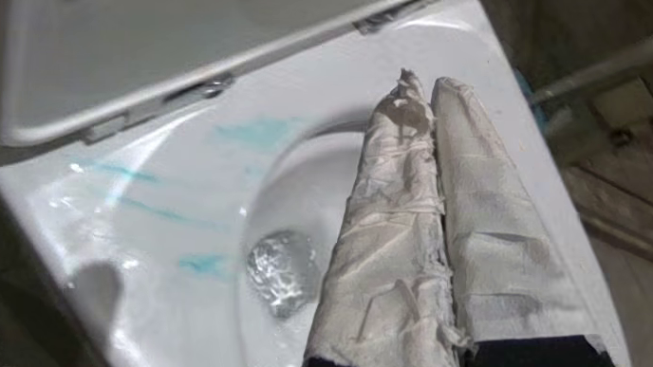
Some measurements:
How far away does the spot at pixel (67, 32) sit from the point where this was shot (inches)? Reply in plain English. Looking through the camera, the spot at pixel (67, 32) is about 9.8 inches away.
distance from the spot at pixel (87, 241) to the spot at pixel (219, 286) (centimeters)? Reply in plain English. From the spot at pixel (87, 241) to the spot at pixel (219, 286) it is 8.1 centimeters.
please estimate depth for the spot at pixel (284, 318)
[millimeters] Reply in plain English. Seen from the camera, the spot at pixel (284, 318) lies at a depth of 599 millimeters.
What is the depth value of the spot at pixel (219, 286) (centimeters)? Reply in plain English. The spot at pixel (219, 286) has a depth from the camera of 38.9 centimeters.
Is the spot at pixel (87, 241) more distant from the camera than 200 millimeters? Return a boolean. true
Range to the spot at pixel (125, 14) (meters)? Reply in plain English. The estimated depth of the spot at pixel (125, 14) from the camera is 0.263 meters.
